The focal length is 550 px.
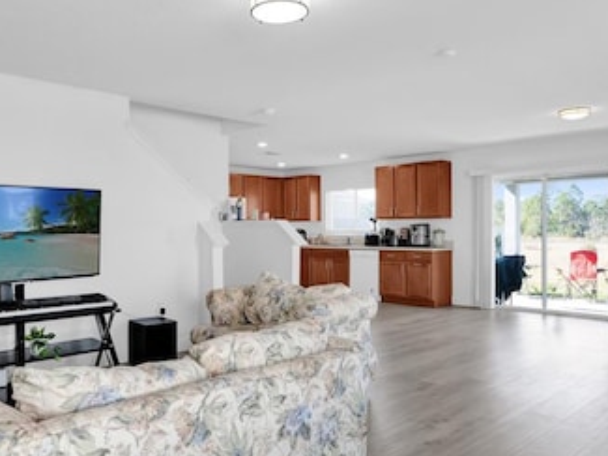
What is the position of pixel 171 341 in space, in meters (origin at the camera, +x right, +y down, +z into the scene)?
(-1.10, 0.93, 4.47)

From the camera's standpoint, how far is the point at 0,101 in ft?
13.5

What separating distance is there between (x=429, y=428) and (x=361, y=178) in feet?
23.2

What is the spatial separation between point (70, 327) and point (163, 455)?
10.6 feet

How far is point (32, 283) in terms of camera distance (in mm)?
4265

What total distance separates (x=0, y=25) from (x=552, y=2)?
10.1 feet

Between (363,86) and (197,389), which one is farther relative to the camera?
(363,86)

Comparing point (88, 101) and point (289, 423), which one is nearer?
point (289, 423)

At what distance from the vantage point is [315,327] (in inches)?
91.0

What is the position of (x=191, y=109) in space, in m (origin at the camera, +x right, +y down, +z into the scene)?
(-1.11, -1.17, 5.37)

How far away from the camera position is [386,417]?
3.54 metres

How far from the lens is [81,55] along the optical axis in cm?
370

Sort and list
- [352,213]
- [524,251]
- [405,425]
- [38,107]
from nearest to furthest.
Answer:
[405,425] → [38,107] → [524,251] → [352,213]

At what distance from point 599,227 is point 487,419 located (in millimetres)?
4801

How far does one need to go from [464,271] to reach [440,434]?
216 inches

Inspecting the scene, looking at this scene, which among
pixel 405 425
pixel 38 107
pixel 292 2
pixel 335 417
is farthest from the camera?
pixel 38 107

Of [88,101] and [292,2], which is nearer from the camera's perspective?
[292,2]

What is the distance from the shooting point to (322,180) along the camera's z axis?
10.7 metres

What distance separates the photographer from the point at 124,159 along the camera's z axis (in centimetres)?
487

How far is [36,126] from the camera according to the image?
4318 mm

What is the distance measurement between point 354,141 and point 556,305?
3.64 m

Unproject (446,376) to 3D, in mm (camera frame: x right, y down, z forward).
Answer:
(1147, 1211, 4511)

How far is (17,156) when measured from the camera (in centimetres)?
423
